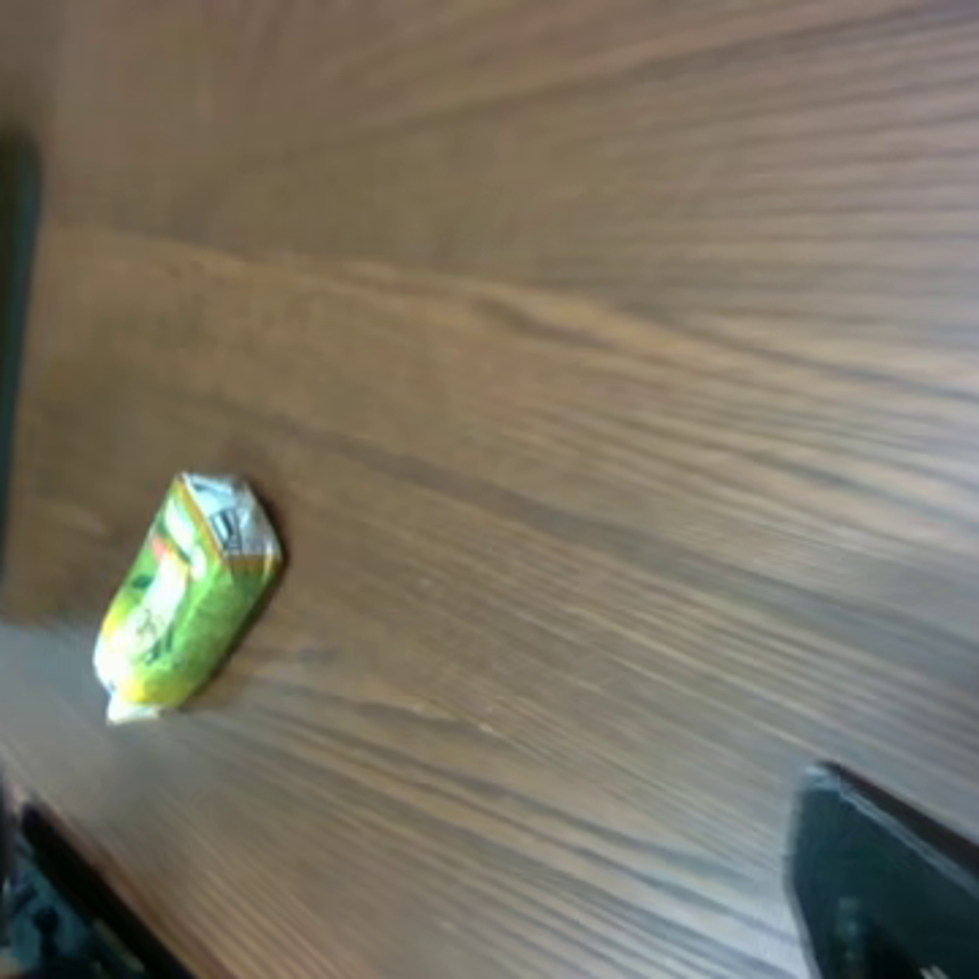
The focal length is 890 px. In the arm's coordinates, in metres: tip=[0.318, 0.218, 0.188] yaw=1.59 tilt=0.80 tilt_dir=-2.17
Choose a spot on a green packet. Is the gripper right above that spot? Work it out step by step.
Green packet: at (208, 558)
Going straight down, the gripper lands at: (856, 616)
Error right in the image ≈ -0.252 m
Error up in the image ≈ 0.003 m
Image right, in the arm's axes = (cos(yaw), sin(yaw)) = (cos(1.59), sin(1.59)) = (-0.019, 1.000)
Image up, in the arm's axes = (-sin(yaw), cos(yaw)) = (-1.000, -0.019)
Move = error right × image right + error up × image up = -0.252 × (-0.019, 1.000) + 0.003 × (-1.000, -0.019) = (0.002, -0.252) m
Goal = tip + move = (0.318, 0.218) + (0.002, -0.252) = (0.320, -0.034) m
Length of the move = √(0.002² + (-0.252)²) = 0.252 m
Lined up (within 0.02 m)? 0.252 ≥ 0.02, so no
